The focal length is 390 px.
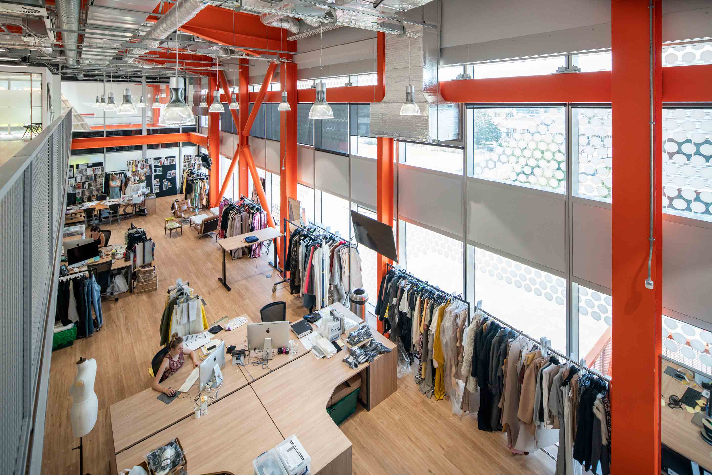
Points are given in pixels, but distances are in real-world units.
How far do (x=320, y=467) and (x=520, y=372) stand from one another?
2286 millimetres

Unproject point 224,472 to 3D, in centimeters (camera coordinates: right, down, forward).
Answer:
(-109, 194, 320)

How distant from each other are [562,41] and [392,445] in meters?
4.64

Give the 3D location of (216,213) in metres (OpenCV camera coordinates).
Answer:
(-5.21, -0.90, 14.45)

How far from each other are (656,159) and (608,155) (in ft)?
2.28

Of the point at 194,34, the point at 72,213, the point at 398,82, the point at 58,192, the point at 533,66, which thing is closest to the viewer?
the point at 58,192

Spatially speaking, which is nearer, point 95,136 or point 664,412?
point 664,412

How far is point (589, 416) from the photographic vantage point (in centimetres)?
360

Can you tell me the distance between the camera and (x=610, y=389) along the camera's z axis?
3510 millimetres

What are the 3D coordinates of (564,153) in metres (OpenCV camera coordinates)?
(2.15, -0.86, 3.98)

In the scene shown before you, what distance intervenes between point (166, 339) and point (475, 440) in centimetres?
433

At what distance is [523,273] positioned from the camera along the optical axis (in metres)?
4.59

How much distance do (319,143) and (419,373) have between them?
4.95 m

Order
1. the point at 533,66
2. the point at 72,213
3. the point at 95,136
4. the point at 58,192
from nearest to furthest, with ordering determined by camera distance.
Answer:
1. the point at 58,192
2. the point at 533,66
3. the point at 72,213
4. the point at 95,136

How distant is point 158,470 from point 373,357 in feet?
8.27

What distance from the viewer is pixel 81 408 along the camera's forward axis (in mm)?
3172

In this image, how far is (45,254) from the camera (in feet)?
6.77

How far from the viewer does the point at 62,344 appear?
6355 millimetres

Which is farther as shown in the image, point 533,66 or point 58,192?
point 533,66

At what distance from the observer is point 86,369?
323 centimetres

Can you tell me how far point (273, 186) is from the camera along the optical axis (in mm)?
10625

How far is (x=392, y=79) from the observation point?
523 cm
